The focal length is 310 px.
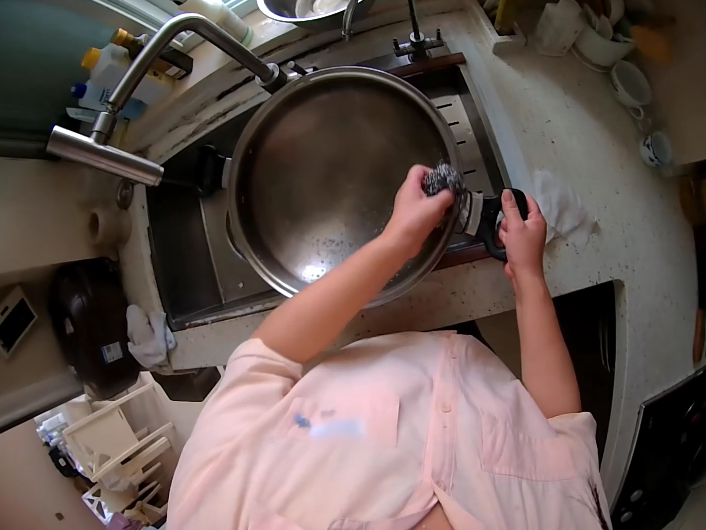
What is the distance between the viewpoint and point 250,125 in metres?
0.428

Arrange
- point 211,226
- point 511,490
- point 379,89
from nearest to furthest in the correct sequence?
point 511,490 < point 379,89 < point 211,226

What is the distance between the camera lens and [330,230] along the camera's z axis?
1.725 feet

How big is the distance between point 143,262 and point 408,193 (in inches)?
27.18

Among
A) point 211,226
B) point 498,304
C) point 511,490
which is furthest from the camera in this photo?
point 211,226

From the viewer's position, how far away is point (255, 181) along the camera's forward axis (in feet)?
1.626

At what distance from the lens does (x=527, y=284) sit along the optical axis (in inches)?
12.41

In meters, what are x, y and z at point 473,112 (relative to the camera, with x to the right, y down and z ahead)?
(0.230, -0.297, 0.504)

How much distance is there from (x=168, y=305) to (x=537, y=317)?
775mm

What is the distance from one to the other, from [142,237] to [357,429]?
0.732 meters

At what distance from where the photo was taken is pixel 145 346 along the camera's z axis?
0.619 metres

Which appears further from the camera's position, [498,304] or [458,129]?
[458,129]

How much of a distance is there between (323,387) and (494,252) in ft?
0.860

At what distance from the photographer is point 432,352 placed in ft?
1.151

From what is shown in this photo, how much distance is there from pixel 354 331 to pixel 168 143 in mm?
625

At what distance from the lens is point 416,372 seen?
31.3 centimetres

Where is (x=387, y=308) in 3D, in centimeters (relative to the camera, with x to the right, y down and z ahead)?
(5.9, 7.3, 51.0)

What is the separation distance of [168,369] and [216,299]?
254 millimetres

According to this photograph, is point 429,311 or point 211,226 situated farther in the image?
point 211,226

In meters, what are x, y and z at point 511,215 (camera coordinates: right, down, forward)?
(0.192, -0.061, 0.332)

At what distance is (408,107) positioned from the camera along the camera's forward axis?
37.4cm

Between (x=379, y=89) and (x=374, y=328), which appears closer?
(x=379, y=89)

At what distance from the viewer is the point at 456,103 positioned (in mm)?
512
